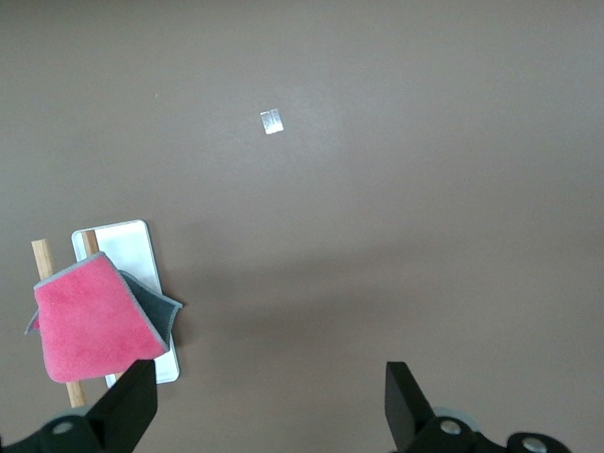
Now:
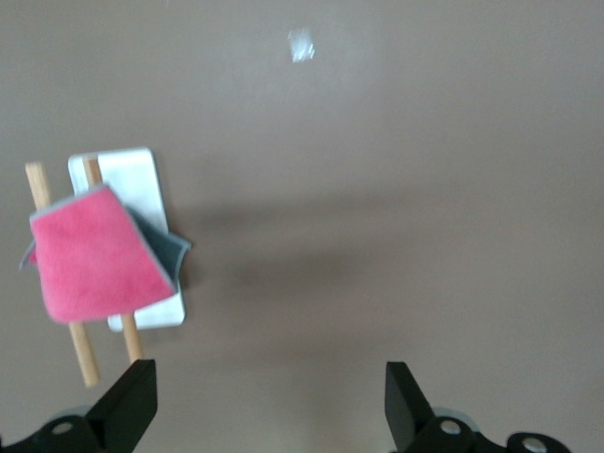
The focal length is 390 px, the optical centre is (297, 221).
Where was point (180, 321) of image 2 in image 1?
[175, 377]
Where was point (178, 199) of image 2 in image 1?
[170, 264]
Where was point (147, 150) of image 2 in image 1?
[142, 222]
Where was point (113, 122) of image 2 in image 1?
[111, 198]
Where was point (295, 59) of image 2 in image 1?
[268, 134]
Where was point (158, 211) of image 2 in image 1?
[152, 275]
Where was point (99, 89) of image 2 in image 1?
[99, 171]
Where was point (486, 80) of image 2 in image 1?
[438, 139]
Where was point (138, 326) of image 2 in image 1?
hidden
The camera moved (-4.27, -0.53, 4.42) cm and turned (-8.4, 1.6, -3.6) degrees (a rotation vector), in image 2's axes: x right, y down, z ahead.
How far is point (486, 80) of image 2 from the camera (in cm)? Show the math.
In image 1: (438, 139)
Lens distortion: small
Without the rotation = (438, 139) rotated by (8.4, -1.6, 3.6) degrees = (438, 87)
Parallax in x = 438 − 486 = -48 px
Pixels from centre = 438 − 297 = 141 px
Depth = (focal length × move right − pixels from centre × move ahead) / parallax = (390 × (-4.27) − 141 × 4.42) / (-48) = (-1665.3 − 623.22) / (-48) = -2288.52 / (-48) = 47.7 cm
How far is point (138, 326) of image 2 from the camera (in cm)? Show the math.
In image 1: hidden, so can't triangulate
Estimated depth ≈ 54.1 cm
